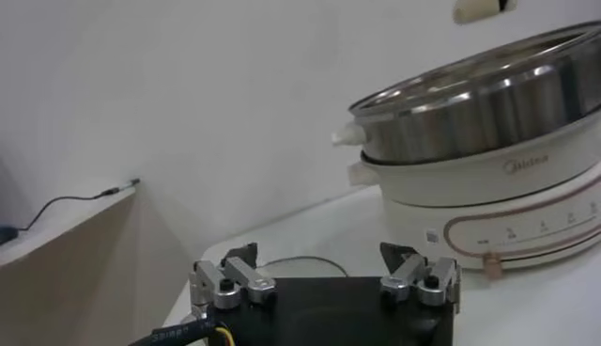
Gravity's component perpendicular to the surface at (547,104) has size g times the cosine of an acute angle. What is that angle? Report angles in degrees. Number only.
90
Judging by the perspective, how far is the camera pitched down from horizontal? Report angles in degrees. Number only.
13
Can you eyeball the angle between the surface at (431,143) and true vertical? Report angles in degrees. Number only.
0
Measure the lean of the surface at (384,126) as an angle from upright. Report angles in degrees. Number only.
2
